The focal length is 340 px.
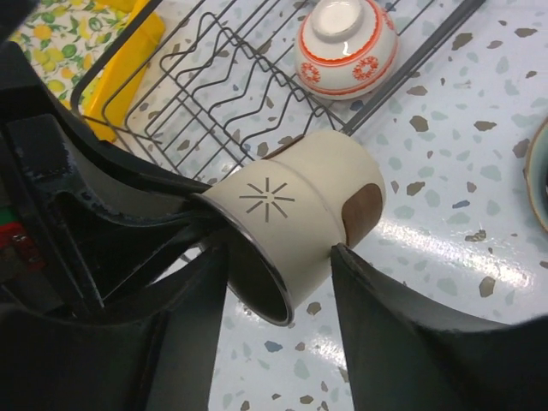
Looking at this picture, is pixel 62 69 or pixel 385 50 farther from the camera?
pixel 62 69

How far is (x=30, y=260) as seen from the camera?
80mm

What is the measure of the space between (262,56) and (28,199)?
0.404 metres

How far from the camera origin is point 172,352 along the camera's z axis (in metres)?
0.081

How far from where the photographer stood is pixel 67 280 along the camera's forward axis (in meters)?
0.093

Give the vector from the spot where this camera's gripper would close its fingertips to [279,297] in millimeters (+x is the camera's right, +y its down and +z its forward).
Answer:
(1, 27, 24)

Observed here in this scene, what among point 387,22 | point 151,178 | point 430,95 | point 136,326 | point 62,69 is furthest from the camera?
point 62,69

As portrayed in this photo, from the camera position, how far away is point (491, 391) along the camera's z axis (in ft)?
0.145

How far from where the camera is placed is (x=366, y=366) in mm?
94

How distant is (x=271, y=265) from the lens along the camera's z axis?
133 mm

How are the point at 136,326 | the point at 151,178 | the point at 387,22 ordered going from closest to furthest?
the point at 136,326 → the point at 151,178 → the point at 387,22

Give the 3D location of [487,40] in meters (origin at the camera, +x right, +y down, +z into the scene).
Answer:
(0.218, -0.180, 0.351)

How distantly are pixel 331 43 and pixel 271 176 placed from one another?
0.231 meters

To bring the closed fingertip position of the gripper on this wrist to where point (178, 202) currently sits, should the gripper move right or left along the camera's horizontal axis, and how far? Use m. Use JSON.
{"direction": "left", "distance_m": 0.042}

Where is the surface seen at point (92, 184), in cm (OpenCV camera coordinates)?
(-5.0, -0.7, 8.9)

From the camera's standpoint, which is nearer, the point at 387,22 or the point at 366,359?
the point at 366,359

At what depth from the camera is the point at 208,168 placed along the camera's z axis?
422mm

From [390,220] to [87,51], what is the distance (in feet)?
1.596

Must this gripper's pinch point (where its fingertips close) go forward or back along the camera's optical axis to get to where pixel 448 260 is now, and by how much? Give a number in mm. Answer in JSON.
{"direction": "forward", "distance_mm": 175}

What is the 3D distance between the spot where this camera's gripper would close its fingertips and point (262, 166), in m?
0.039

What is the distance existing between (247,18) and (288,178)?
38.8 cm

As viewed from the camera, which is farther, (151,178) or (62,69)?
(62,69)

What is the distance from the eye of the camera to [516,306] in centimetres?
30.1

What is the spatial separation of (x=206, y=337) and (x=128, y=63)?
0.441 m

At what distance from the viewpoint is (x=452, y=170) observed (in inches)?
13.32

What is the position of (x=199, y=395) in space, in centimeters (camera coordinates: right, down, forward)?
(-2.6, 5.9, 10.6)
